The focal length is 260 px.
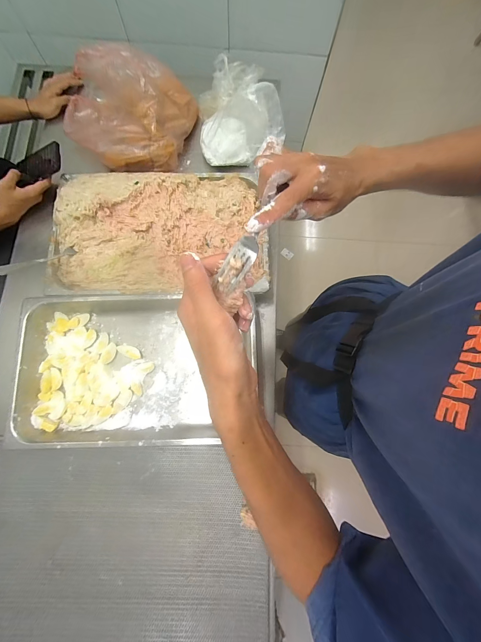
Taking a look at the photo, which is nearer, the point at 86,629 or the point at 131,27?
the point at 86,629

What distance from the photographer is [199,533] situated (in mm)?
576

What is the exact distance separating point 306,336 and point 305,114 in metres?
1.520

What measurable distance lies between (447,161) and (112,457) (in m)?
0.767

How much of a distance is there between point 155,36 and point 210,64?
25.5 centimetres

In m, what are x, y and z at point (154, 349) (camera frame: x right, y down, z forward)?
(-0.206, 0.068, 0.633)

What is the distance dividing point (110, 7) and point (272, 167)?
1530 millimetres

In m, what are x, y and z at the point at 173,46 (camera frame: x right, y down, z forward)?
(-0.311, -1.278, 1.225)

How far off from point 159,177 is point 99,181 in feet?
0.484

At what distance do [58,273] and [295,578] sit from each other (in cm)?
72.7

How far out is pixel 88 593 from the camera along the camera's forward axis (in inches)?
21.86

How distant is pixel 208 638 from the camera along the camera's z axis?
0.530 meters

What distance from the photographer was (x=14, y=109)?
0.818m

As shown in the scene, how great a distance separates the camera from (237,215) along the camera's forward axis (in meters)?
0.692

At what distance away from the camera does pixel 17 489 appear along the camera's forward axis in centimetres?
57.3

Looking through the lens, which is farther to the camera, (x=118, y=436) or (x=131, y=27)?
(x=131, y=27)

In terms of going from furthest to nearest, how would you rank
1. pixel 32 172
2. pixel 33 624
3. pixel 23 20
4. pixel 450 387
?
1. pixel 23 20
2. pixel 32 172
3. pixel 33 624
4. pixel 450 387

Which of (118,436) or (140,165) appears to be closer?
(118,436)

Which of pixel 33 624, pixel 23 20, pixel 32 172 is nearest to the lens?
pixel 33 624

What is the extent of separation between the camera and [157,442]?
0.543 m

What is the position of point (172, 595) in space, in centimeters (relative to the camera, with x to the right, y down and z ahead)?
(-14.3, 58.0, 55.6)

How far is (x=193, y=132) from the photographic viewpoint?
824mm

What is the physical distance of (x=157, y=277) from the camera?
2.095 ft
